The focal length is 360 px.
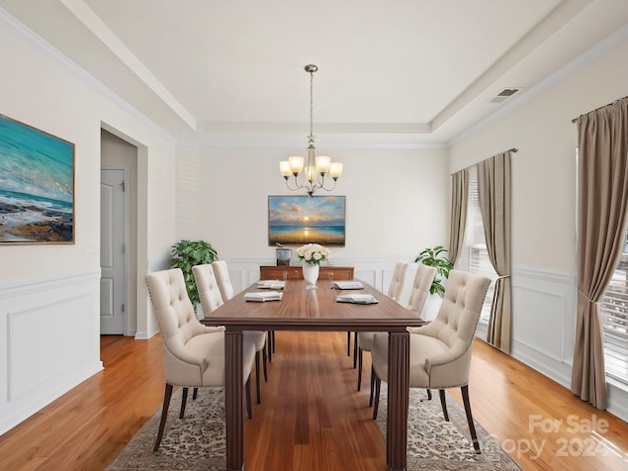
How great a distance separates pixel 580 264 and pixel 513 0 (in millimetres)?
1986

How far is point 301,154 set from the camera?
18.3 ft

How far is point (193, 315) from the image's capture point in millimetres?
2654

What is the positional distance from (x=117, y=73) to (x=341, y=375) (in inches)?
130

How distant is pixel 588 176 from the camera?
273 centimetres

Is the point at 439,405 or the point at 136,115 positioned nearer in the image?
the point at 439,405

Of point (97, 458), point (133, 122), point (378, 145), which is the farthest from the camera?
point (378, 145)

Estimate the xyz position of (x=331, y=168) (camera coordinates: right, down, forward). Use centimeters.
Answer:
(17, -65, 352)

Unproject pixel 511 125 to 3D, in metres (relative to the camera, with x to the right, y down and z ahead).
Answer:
(2.13, -1.19, 3.92)

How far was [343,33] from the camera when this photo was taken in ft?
9.15

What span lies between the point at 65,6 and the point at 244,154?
3322mm

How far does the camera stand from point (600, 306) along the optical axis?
2.77 metres

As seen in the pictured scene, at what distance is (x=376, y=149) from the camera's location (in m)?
5.58

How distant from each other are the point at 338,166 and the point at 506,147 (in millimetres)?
1982

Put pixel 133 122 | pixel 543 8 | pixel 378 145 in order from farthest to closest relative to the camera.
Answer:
pixel 378 145 > pixel 133 122 > pixel 543 8

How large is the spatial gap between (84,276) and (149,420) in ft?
4.87

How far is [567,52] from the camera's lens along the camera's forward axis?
280cm

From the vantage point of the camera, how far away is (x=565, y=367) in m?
3.07

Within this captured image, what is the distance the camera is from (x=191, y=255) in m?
4.96

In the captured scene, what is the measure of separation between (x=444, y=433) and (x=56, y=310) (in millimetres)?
2970

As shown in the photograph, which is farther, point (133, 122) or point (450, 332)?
point (133, 122)

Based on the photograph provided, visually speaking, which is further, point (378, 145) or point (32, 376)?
point (378, 145)

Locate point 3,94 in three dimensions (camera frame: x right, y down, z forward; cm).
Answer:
(-199, -90, 234)
